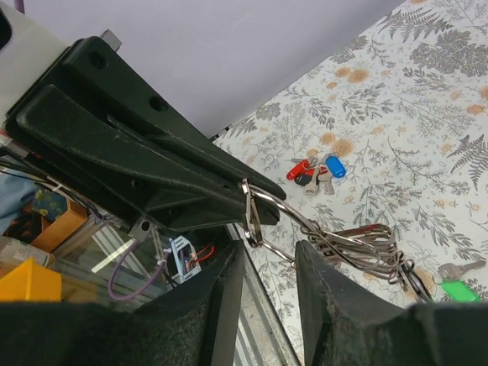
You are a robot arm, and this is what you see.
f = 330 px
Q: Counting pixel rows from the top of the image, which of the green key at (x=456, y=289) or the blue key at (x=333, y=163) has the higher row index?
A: The green key.
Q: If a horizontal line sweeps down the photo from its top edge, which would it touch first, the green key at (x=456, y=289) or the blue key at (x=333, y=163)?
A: The blue key.
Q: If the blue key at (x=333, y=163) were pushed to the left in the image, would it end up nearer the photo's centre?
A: Yes.
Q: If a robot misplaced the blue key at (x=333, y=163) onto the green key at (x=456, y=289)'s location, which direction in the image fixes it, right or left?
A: Left.
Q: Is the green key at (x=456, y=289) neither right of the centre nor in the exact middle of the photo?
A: No.
